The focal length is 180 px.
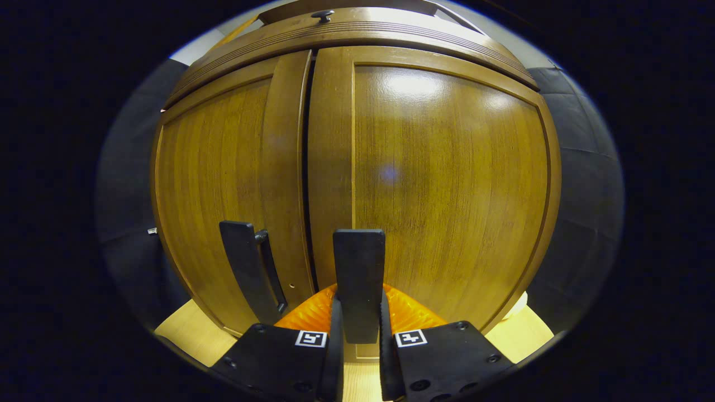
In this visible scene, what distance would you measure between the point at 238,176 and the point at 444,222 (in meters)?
0.174

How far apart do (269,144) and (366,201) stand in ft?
0.286

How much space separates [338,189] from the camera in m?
0.116

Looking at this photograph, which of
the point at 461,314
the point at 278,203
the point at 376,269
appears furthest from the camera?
the point at 461,314

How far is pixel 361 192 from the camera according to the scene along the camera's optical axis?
12.7cm

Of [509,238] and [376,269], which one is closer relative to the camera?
[376,269]

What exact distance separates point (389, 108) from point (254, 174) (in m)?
0.117

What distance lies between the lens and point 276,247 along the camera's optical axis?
0.433 feet

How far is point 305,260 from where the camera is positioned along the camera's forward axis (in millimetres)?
132

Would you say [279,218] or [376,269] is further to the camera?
[279,218]

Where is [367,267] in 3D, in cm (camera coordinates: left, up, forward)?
(-0.5, -4.1, 9.8)

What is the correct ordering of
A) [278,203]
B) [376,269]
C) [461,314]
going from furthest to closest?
1. [461,314]
2. [278,203]
3. [376,269]

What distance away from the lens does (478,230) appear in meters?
0.128

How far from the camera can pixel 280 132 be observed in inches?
4.37

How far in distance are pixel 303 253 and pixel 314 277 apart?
2.7cm

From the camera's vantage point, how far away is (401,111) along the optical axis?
0.362ft

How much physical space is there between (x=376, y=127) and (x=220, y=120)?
14.7 cm

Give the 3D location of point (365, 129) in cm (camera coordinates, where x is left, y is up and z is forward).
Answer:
(-0.5, 6.1, 11.6)

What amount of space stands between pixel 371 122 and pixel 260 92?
0.105 metres

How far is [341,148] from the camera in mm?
111

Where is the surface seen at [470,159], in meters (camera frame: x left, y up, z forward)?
(-0.088, 0.041, 0.117)

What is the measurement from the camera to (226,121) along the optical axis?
0.115 metres

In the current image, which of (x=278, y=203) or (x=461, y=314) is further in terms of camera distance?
(x=461, y=314)
